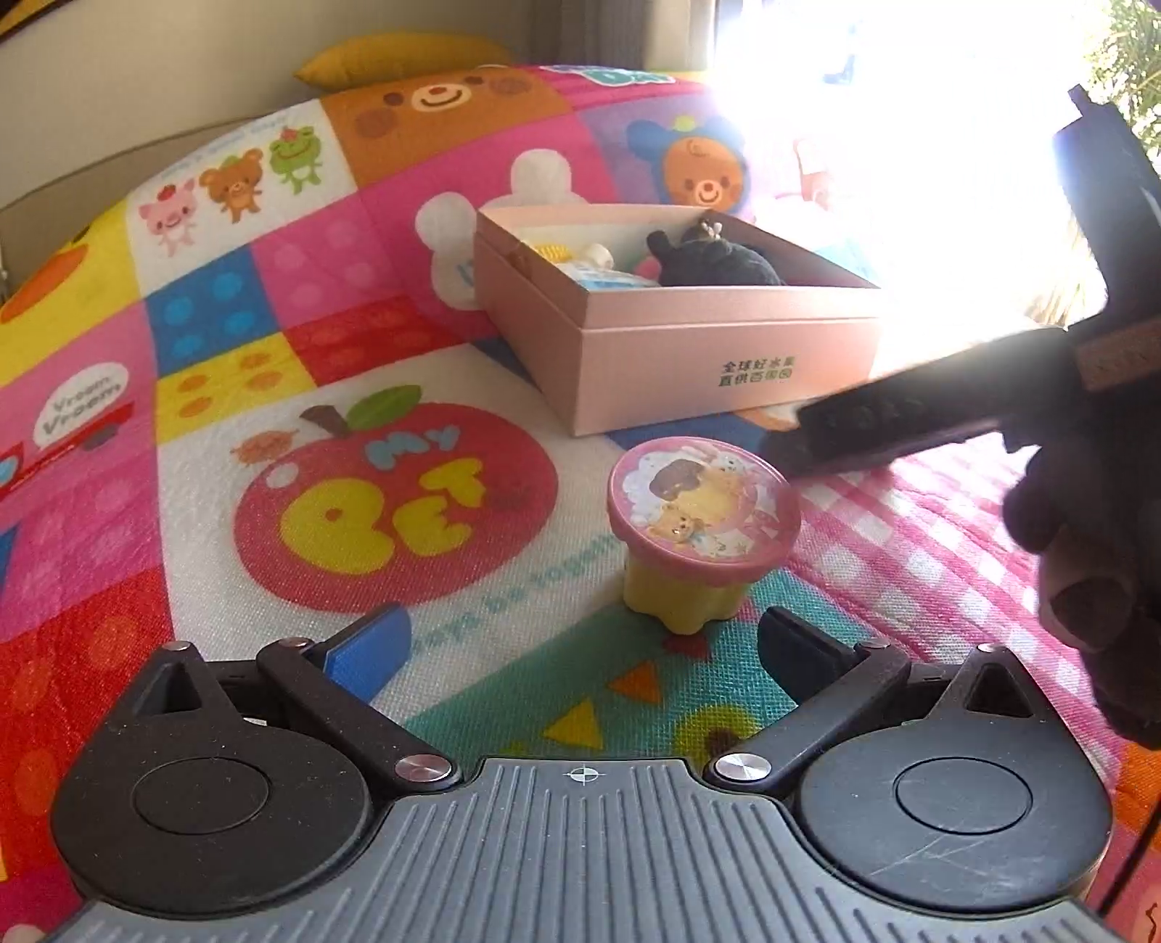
- distance from camera to the pink box seen at [618, 358]?
(A) 13 cm
(B) 22 cm
(C) 8 cm
(D) 38 cm
- B
- distance from camera to the small toy seen at [707, 260]?
(A) 18 cm
(B) 28 cm
- B
- distance from camera to the yellow cushion seen at [384, 56]?
(A) 69 cm
(B) 11 cm
(C) 20 cm
(D) 37 cm
- A
- distance from camera to the pink picture lid seen at [699, 508]?
(A) 2 cm
(B) 14 cm
(C) 4 cm
(D) 7 cm
- B
- To grasp the pink picture lid seen at [699, 508], what opening width is needed?
(A) 23 cm
(B) 11 cm
(C) 3 cm
(D) 5 cm
- D
